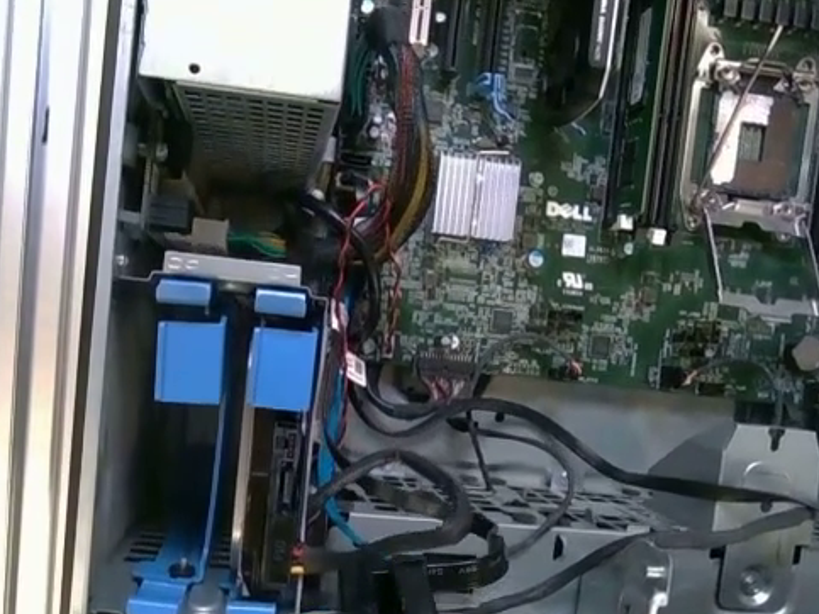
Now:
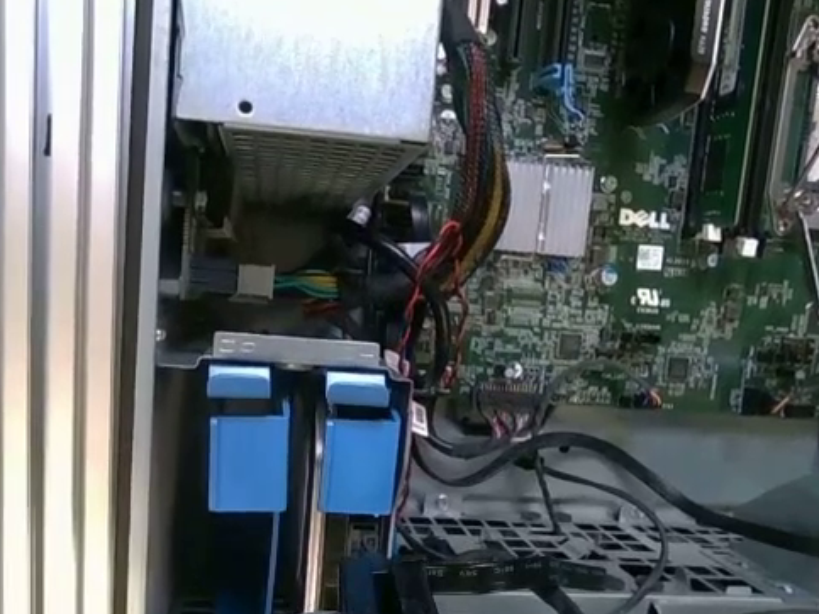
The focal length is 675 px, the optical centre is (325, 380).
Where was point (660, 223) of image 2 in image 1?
[583, 215]
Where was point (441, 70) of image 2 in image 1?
[384, 73]
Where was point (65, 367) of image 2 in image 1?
[50, 327]
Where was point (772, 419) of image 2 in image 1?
[687, 395]
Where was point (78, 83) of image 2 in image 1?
[74, 80]
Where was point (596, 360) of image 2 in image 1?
[526, 335]
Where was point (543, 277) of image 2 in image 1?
[478, 259]
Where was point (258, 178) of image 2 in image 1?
[215, 147]
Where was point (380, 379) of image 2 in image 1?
[301, 296]
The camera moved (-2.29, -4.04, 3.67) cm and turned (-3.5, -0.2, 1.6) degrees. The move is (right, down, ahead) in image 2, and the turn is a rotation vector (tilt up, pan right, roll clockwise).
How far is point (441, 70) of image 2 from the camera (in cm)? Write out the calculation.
Same point in image 1: (384, 73)
Lens distortion: small
With the camera's turn undone = (384, 73) rotated by (3.5, 0.2, -1.6) degrees = (379, 20)
Disparity in x = 379 − 441 = -62 px
Pixels from centre = 379 − 325 = 54 px
Depth = (focal length × move right − pixels from centre × move ahead) / disparity = (675 × (-2.29) − 54 × 3.67) / (-62) = (-1545.75 − 198.18) / (-62) = -1743.93 / (-62) = 28.1 cm
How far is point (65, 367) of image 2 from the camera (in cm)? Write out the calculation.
Same point in image 1: (50, 327)
Lens distortion: small
With the camera's turn undone = (50, 327) rotated by (3.5, 0.2, -1.6) degrees = (49, 293)
Disparity in y = 293 − 367 = -74 px
Pixels from centre = 293 − 380 = -87 px
Depth = (focal length × move down − pixels from centre × move ahead) / disparity = (675 × (-4.04) − (-87) × 3.67) / (-74) = (-2727 − (-319.29)) / (-74) = -2407.71 / (-74) = 32.5 cm
